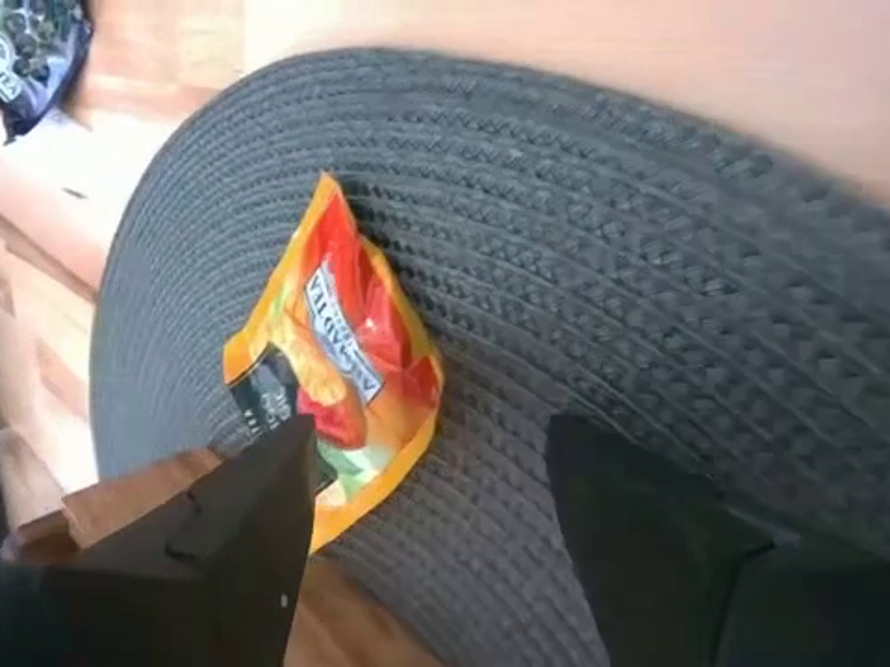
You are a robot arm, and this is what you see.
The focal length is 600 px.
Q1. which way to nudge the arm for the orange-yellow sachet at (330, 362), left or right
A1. Left.

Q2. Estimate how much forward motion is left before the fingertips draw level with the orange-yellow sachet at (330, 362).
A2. 2.3 cm.

